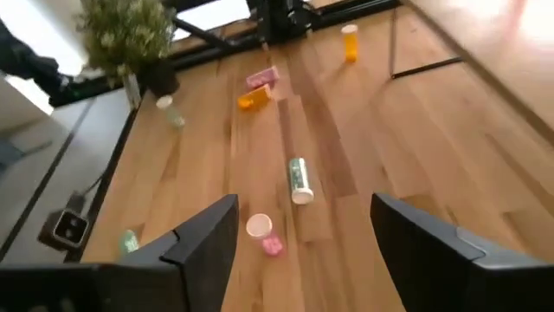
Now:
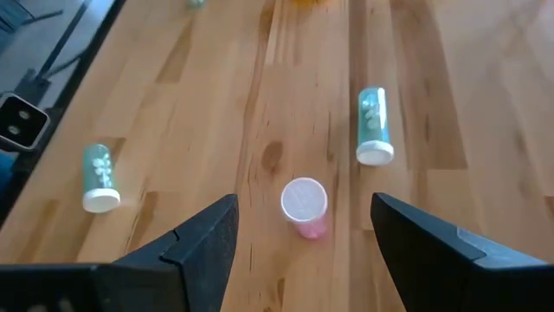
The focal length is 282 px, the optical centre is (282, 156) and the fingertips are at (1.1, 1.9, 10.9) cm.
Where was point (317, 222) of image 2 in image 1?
[275, 243]
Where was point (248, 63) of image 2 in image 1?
[220, 158]
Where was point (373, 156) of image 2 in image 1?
[301, 197]
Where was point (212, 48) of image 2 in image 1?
[195, 153]
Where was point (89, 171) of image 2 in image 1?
[125, 248]
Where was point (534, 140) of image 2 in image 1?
[390, 169]
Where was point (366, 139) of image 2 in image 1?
[295, 189]
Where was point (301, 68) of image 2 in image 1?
[254, 154]
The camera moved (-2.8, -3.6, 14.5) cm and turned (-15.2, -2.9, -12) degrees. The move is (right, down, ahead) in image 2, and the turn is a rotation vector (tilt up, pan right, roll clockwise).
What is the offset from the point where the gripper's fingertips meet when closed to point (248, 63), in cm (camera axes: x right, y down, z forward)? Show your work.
Same point in image 1: (220, 158)
Lens distortion: small
Without the rotation = (220, 158) rotated by (15.2, 2.9, 12) degrees = (242, 70)
Disparity in y = 70 - 63 = 7 px, too small to triangulate
Estimated depth ≈ 29.9 cm
Right of the camera = (x - centre x) · depth / focal length = (248 - 282) · 29.9 / 282 = -3.6 cm
Down from the camera = (y - centre y) · depth / focal length = (63 - 156) · 29.9 / 282 = -9.9 cm
From the fingertips = (right, down, depth) - fingertips = (-3.6, -9.9, 29.9) - (1.1, 1.9, 10.9) = (-4.7, -11.8, 19.0) cm
Between the fingers? no
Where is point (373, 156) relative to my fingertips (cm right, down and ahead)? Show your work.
Same point in image 1: (301, 197)
Lens distortion: small
Without the rotation = (301, 197) rotated by (15.2, 2.9, 12) degrees = (314, 127)
Disparity in x = 314 - 373 = -59 px
Pixels from centre = 314 - 282 = 32 px
Depth = (focal length · move right - pixels from centre · move ahead) / disparity = (282 · (-2.8) - 32 · 14.5) / (-59) = (-789.6 - 464) / (-59) = -1253.6 / (-59) = 21.2 cm
Right of the camera = (x - centre x) · depth / focal length = (373 - 282) · 21.2 / 282 = 6.8 cm
Down from the camera = (y - centre y) · depth / focal length = (156 - 156) · 21.2 / 282 = 0.0 cm
From the fingertips = (right, down, depth) - fingertips = (6.8, 0.0, 21.2) - (1.1, 1.9, 10.9) = (5.7, -1.9, 10.3) cm
Between the fingers? no
